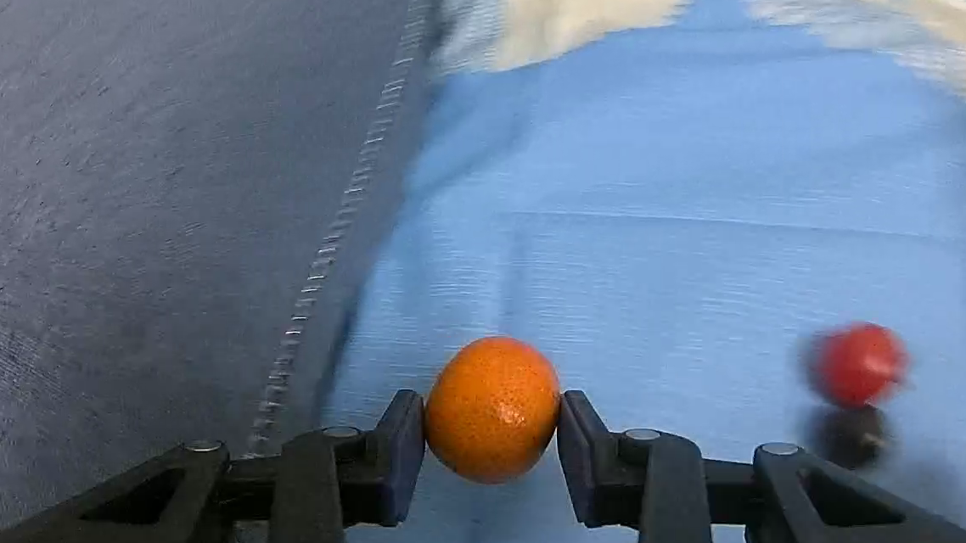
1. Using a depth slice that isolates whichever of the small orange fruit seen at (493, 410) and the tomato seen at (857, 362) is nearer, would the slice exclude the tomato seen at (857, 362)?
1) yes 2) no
1
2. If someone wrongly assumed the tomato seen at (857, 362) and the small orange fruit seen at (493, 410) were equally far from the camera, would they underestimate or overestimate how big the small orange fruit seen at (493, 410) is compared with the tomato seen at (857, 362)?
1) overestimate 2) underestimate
1
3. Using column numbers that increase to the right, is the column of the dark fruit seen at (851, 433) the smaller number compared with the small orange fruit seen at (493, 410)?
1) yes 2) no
2
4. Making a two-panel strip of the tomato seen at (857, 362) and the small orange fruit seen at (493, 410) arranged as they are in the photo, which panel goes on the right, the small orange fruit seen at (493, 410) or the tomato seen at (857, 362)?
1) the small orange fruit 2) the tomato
2
